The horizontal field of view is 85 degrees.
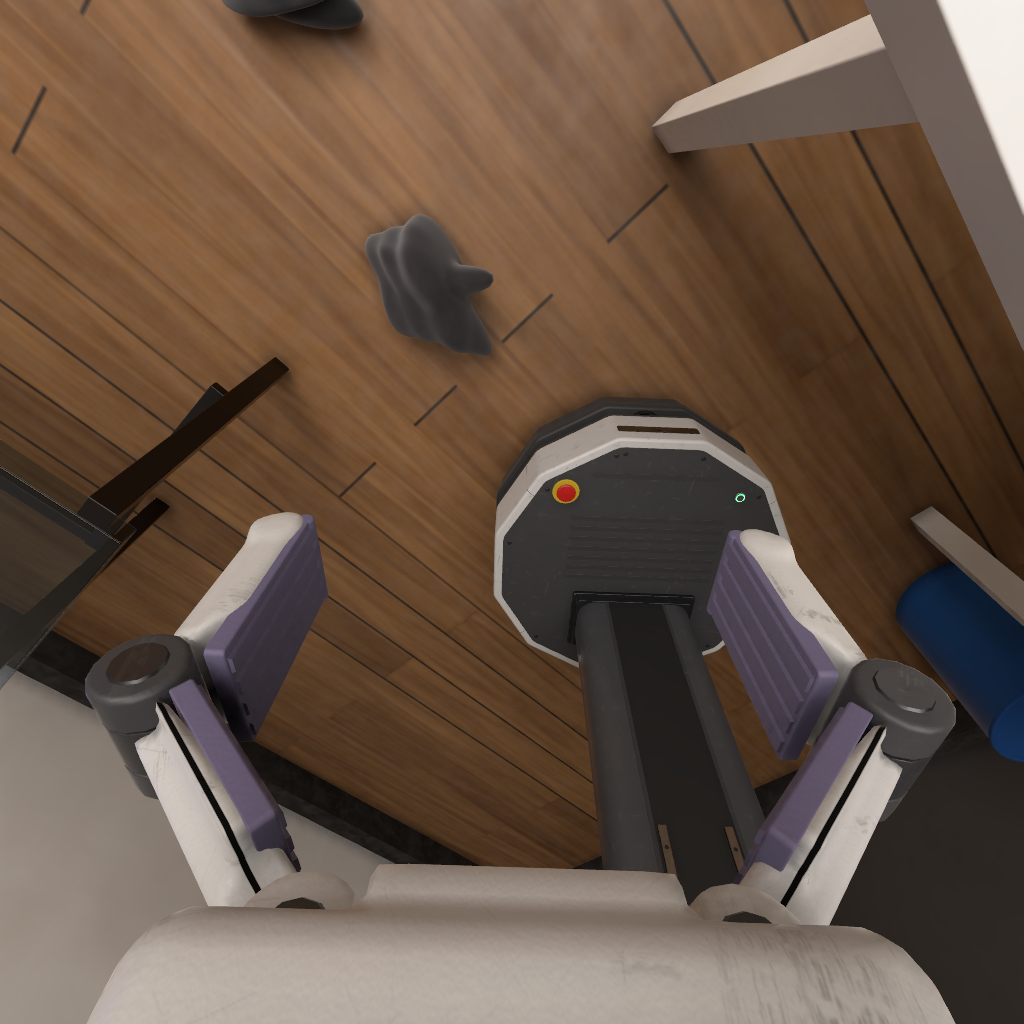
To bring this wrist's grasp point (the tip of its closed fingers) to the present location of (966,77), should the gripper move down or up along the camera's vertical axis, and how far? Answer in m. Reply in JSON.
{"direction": "up", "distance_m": 0.208}

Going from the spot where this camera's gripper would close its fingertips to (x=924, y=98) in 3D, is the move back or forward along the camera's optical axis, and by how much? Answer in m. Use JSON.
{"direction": "forward", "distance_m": 0.144}

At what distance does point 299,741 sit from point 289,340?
1274 millimetres

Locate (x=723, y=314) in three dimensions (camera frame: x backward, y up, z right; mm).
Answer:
(-1049, 375, 402)

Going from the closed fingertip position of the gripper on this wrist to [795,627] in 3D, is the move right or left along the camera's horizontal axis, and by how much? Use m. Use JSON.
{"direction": "right", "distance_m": 0.050}

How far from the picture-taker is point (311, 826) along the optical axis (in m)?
1.810

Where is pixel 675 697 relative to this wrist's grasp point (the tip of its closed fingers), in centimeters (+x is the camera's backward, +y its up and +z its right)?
(-74.4, -28.4, 25.9)

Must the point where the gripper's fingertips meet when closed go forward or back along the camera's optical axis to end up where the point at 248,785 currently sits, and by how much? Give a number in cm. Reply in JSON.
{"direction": "back", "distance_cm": 6.4}

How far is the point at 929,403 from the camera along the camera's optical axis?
113.5 cm

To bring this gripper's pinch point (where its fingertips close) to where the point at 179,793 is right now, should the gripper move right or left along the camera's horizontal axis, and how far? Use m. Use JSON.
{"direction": "left", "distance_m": 0.049}

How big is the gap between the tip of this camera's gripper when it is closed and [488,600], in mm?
1313

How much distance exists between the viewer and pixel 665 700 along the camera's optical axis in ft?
2.867

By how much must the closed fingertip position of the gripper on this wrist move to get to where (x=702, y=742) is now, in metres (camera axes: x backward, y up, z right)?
(-0.675, -0.326, 0.278)

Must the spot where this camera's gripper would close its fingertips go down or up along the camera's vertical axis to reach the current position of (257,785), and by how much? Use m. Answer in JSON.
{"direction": "down", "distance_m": 0.024}

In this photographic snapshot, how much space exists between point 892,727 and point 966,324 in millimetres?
1320

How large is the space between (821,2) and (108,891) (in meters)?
2.269

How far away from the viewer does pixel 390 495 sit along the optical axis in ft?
4.162

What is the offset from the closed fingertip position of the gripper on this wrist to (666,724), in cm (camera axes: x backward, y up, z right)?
(-69.9, -31.0, 23.2)

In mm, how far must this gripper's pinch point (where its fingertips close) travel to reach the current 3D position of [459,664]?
1486

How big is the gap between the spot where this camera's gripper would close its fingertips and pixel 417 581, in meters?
1.297
